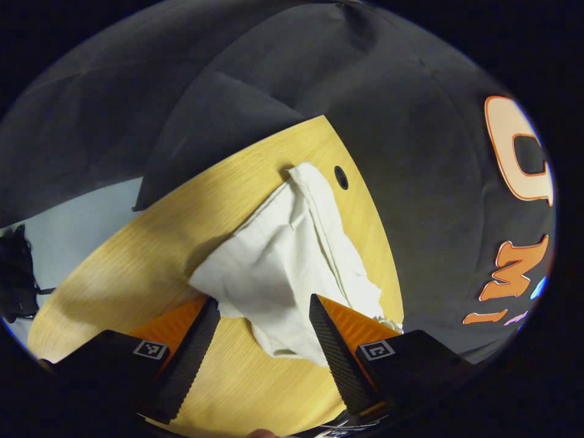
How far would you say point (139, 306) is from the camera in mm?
91

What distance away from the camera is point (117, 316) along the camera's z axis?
2.96 inches

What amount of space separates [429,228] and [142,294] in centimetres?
62.7

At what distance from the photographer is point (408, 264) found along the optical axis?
0.577 metres

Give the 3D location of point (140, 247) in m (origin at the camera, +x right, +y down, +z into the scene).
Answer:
(-0.105, 0.023, 0.104)

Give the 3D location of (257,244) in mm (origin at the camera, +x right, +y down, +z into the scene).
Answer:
(-32, 26, 173)

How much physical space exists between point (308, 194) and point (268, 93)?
0.368 meters

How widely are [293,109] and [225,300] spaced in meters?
0.495

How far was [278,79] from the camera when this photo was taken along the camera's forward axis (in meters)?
0.359

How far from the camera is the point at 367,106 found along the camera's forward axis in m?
0.370

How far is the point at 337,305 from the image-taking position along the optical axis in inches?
5.02

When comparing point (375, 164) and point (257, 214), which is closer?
point (257, 214)

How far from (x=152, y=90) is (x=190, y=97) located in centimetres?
10.0

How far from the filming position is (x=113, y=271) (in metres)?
0.085

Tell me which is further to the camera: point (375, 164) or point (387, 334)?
point (375, 164)

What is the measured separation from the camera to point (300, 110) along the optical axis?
0.435 m

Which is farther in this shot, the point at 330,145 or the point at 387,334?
the point at 330,145
